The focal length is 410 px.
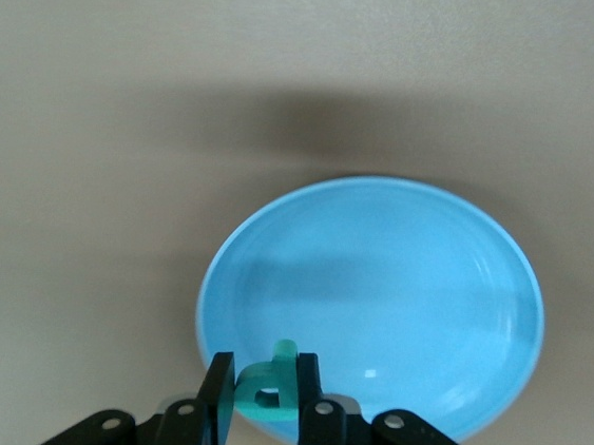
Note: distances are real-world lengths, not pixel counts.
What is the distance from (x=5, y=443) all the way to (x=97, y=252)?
0.219 metres

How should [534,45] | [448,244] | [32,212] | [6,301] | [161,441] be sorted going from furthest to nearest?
[6,301]
[32,212]
[448,244]
[534,45]
[161,441]

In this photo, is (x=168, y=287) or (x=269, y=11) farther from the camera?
(x=168, y=287)

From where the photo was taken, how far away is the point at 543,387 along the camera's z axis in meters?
0.273

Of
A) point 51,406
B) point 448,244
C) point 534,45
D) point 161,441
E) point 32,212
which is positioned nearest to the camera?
point 161,441

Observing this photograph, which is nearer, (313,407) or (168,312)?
(313,407)

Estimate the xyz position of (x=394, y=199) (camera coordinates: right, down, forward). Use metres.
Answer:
(0.052, -0.012, 0.222)

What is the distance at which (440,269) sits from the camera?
239mm

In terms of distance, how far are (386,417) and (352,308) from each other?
5.63 inches

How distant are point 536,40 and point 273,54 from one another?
0.421ft

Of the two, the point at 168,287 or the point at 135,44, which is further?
the point at 168,287

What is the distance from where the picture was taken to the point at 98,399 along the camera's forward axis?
31.1cm

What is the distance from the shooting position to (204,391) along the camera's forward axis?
130 millimetres

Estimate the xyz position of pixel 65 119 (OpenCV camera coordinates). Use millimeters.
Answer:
(-132, -59, 230)

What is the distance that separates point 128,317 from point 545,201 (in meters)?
0.271

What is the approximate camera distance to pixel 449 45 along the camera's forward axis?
0.661 ft

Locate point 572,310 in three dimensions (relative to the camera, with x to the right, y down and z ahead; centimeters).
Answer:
(16.8, 5.4, 25.0)

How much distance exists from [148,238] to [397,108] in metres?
0.167

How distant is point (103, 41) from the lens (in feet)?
0.699

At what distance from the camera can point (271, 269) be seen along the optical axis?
0.804 ft

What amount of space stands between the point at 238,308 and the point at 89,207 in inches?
4.41

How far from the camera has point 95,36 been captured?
21.2 cm

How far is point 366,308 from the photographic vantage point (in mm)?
253
